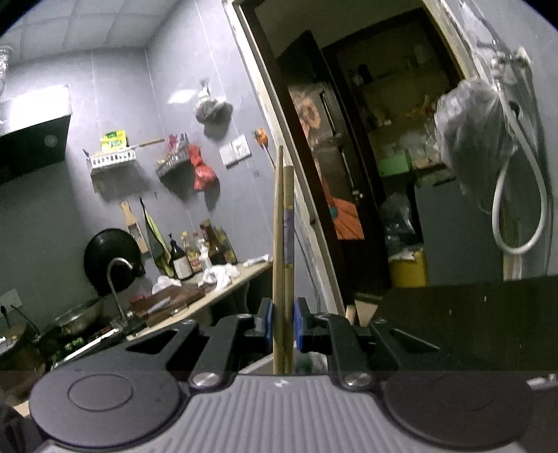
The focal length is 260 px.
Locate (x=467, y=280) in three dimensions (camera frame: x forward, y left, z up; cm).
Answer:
(96.5, -85.6, -17.8)

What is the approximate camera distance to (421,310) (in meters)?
0.456

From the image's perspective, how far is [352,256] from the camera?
1.846 metres

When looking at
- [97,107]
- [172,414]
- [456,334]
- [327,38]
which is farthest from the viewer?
[327,38]

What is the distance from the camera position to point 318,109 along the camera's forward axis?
5.153 feet

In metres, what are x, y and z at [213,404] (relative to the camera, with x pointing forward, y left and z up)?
(0.045, 0.015, -0.034)

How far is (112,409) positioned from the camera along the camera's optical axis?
0.120 feet

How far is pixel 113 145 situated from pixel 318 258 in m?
1.183

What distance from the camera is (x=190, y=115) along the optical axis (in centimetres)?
113.2

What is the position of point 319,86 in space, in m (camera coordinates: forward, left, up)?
(1.489, -0.246, 1.038)

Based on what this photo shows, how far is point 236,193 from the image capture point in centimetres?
114.9

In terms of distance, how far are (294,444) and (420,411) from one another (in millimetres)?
26

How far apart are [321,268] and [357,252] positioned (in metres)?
0.854

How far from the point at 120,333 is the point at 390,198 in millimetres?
1816

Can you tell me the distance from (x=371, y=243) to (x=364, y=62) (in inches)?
56.66

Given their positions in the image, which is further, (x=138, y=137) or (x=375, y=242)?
(x=375, y=242)

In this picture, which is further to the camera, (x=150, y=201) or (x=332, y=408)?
(x=150, y=201)

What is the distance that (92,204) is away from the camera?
3.307 ft

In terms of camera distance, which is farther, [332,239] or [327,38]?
[327,38]

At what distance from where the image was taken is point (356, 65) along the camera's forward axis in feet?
5.453

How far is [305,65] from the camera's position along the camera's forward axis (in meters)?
1.478

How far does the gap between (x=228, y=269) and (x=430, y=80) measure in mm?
1854

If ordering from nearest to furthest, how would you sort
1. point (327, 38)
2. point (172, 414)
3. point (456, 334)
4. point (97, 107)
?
point (172, 414) → point (456, 334) → point (97, 107) → point (327, 38)
